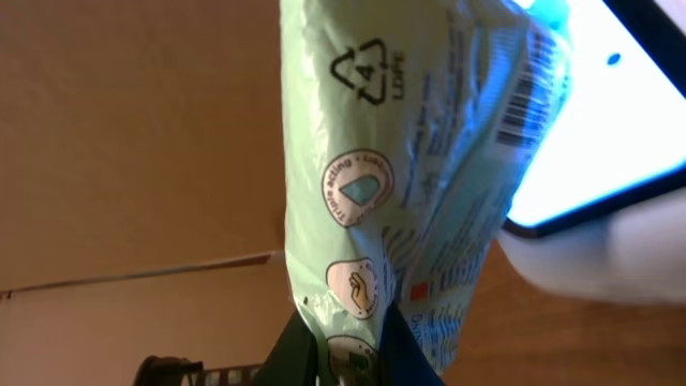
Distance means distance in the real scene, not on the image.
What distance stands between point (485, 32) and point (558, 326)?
191 millimetres

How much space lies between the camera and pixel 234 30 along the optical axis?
0.171 meters

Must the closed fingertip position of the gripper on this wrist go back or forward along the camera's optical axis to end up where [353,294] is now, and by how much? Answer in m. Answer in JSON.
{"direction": "back", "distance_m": 0.028}

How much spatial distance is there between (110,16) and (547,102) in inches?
7.03

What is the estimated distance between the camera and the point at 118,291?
27.45 inches

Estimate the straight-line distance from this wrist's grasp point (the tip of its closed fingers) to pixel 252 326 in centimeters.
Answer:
70.3

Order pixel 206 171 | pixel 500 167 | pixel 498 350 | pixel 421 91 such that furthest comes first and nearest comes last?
pixel 206 171, pixel 498 350, pixel 500 167, pixel 421 91

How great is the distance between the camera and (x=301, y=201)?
65 mm

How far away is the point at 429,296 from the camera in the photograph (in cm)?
9.3

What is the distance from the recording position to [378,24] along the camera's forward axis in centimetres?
5.3

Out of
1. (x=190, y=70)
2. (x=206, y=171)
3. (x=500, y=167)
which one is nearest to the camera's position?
(x=500, y=167)

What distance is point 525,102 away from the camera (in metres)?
0.073

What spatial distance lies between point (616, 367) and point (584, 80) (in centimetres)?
15.0

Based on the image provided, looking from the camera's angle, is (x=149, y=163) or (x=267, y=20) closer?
(x=267, y=20)

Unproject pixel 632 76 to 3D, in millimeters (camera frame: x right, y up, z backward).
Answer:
(64, 26, -76)

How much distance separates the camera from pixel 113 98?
20.0 centimetres

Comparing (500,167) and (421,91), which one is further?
(500,167)

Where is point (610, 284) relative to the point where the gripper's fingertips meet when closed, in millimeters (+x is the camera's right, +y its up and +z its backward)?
(79, 7, -6)

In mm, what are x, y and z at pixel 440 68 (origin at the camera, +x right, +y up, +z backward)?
(16, 21, -59)

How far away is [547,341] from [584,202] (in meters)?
0.146

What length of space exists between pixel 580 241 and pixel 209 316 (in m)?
0.747

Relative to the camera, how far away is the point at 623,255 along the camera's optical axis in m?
0.091

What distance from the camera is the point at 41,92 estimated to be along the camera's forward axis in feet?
0.616

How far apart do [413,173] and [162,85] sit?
0.186 meters

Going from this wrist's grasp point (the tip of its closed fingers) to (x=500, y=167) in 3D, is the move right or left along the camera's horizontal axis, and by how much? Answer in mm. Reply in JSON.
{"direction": "right", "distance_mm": 36}

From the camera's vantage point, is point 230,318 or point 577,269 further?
point 230,318

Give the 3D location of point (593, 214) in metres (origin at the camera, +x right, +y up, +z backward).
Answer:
(0.068, -0.006, -0.094)
